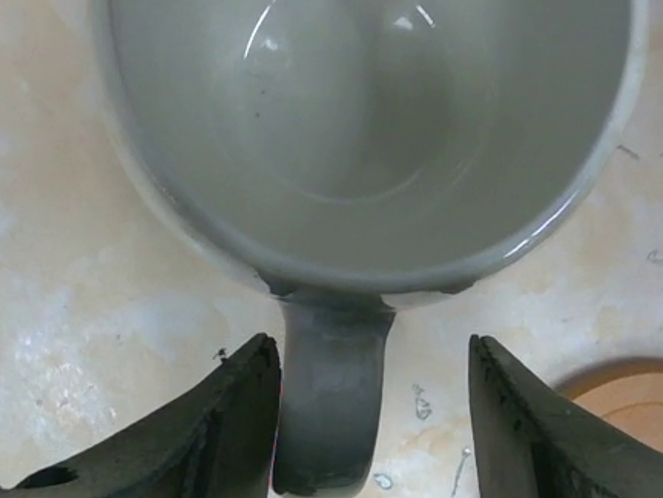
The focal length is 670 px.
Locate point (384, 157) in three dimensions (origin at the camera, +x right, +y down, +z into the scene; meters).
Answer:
(0.014, -0.024, 0.173)

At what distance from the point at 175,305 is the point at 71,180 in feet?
0.139

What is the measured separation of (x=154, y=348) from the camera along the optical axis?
184mm

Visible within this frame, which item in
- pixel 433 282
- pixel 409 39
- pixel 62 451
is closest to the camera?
pixel 433 282

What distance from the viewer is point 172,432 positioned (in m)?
0.092

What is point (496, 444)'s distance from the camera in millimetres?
112

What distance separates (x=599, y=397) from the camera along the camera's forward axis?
180 mm

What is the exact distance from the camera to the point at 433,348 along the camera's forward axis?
18.5 centimetres

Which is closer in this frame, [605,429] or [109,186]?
[605,429]

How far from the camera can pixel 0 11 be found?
6.84 inches

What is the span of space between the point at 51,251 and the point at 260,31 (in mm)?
80

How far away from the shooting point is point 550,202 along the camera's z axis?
4.88 inches

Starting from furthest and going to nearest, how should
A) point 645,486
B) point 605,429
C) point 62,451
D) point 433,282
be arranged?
point 62,451 → point 433,282 → point 605,429 → point 645,486

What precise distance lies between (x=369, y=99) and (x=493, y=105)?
32mm

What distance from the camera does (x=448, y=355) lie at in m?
0.185

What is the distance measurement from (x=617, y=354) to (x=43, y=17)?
0.180m

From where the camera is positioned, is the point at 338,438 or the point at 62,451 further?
the point at 62,451

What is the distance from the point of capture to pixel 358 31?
0.167 metres

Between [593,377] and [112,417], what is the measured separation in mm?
135

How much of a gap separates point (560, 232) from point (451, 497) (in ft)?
0.271

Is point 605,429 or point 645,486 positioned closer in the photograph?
point 645,486

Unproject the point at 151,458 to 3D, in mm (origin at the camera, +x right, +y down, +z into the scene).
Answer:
(-22, 26, 82)

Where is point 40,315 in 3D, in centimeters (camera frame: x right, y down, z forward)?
(-7.8, 1.8, 18.2)
